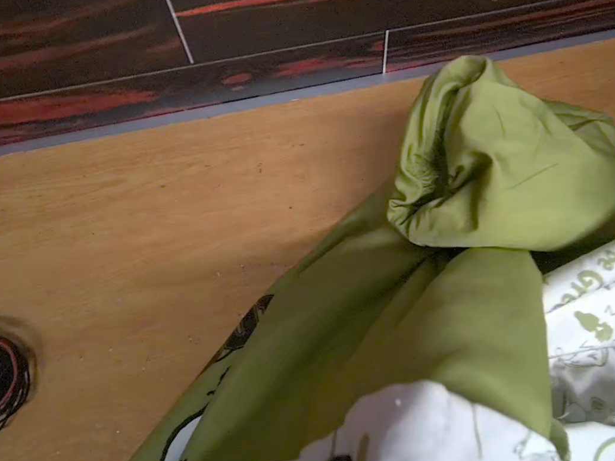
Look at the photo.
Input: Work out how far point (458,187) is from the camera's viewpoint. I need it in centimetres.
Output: 23.7 cm
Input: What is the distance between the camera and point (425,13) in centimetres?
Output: 46.9 cm
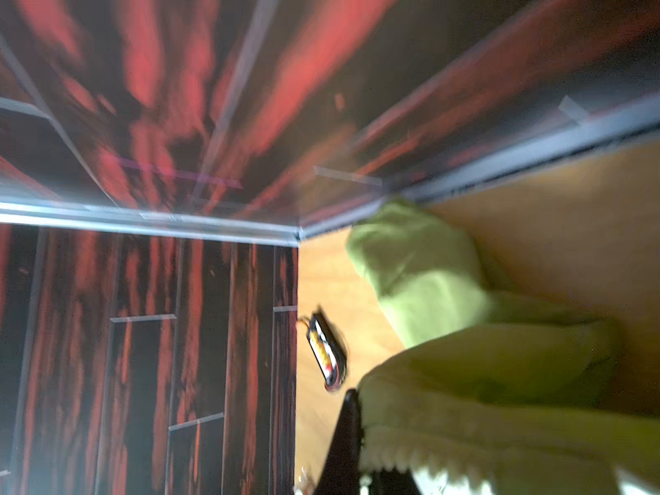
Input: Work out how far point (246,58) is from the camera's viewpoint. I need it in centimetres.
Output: 16.9 cm
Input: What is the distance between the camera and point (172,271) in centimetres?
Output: 69.4 cm
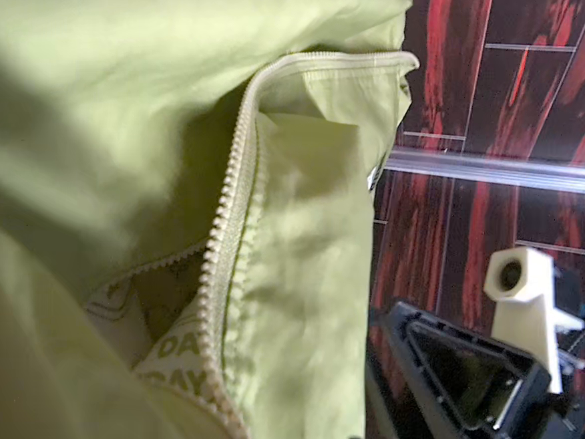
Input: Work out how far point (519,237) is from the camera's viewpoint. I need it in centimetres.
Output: 82.4 cm
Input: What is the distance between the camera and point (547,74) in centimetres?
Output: 65.9 cm
